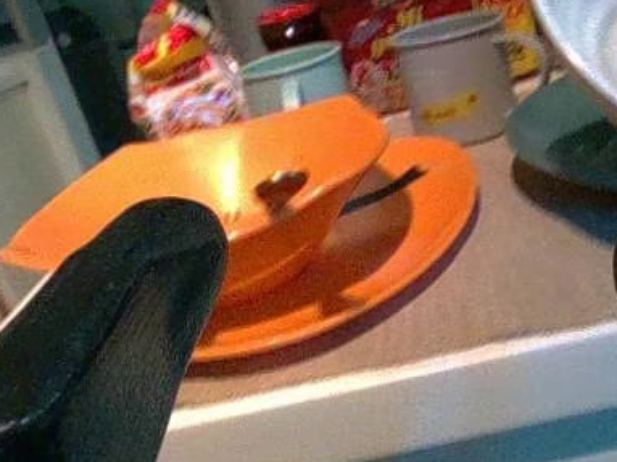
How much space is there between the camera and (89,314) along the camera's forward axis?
0.069m

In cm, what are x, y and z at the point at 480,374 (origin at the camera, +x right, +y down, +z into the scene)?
(6.2, 5.2, 23.7)

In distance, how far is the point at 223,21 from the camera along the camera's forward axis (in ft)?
2.177

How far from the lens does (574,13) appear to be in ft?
0.925

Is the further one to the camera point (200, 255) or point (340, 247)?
point (340, 247)

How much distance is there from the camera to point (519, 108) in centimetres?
38.1

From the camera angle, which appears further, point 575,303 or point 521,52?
point 521,52

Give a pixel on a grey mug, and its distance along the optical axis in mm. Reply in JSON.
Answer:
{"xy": [453, 74], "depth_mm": 421}

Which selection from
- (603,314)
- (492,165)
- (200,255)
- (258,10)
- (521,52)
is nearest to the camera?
(200,255)

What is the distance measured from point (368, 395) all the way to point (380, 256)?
0.087 m

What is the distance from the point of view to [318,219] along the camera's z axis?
0.281m

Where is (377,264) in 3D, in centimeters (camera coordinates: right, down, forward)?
(3.3, 1.6, 31.0)

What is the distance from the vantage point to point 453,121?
43.4 centimetres

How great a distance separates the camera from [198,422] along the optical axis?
25.6 cm

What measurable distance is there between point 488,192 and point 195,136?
186 mm

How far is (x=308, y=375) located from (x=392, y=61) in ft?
1.185

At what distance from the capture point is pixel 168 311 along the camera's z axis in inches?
3.28

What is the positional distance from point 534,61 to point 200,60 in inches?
11.51
